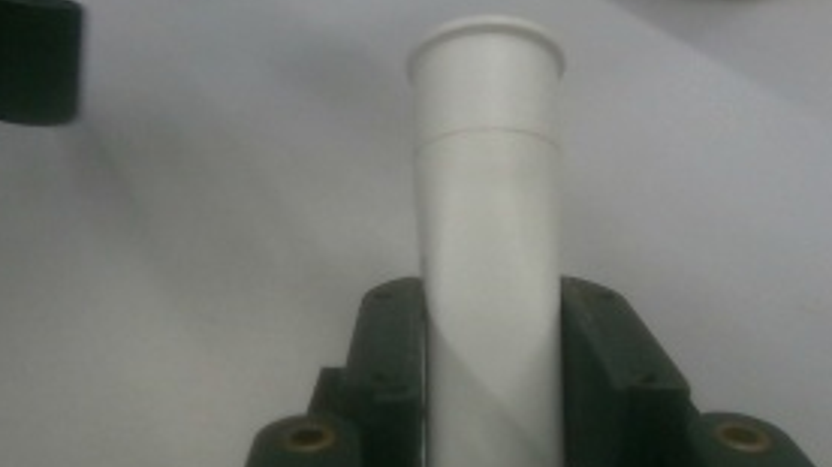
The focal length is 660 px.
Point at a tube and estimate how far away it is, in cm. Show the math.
Location: (486, 155)
Endpoints: (428, 329), (557, 328)
Size in pixels = sqrt((557 - 428)**2 + (329 - 328)**2) = 129 px
Physical size ~ 1.7 cm
Distance from the camera = focal length * physical size / size in pixels = 660 * 1.7 / 129 = 8.7 cm
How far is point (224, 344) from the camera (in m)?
0.165
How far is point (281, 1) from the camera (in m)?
0.267
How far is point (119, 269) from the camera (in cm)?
18.3
